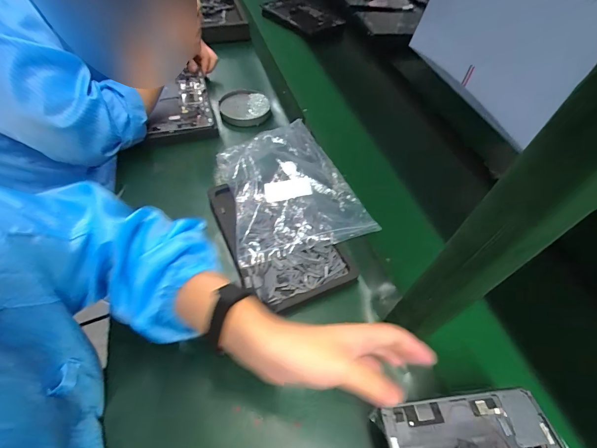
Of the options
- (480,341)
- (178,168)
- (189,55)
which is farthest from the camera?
(189,55)

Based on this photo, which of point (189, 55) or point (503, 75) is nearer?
point (189, 55)

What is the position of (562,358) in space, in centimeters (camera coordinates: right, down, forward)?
(43.0, 21.9, 51.6)

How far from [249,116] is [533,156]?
0.562 meters

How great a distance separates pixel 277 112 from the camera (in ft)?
2.272

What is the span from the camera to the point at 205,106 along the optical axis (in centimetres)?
65.9

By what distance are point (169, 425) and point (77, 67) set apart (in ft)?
1.666

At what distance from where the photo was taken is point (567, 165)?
182 mm

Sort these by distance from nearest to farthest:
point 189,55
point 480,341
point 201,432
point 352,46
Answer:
point 201,432 → point 480,341 → point 189,55 → point 352,46

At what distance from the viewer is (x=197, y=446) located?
0.349 metres

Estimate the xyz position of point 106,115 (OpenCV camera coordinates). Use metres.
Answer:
(-0.303, -0.170, 0.498)

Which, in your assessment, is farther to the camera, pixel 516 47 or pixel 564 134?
pixel 516 47

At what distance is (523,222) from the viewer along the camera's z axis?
212mm

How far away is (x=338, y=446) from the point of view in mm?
346

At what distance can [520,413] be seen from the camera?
0.324 m

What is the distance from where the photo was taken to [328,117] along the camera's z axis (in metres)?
0.740

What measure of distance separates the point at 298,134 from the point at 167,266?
42.0cm

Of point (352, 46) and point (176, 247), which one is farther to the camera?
point (352, 46)

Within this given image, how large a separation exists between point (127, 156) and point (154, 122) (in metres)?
0.089

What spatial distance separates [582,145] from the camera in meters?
0.176

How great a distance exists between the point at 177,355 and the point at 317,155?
411 mm

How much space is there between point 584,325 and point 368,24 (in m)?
0.945

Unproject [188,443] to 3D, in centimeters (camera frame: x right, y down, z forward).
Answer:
(-12.2, 24.3, 35.0)
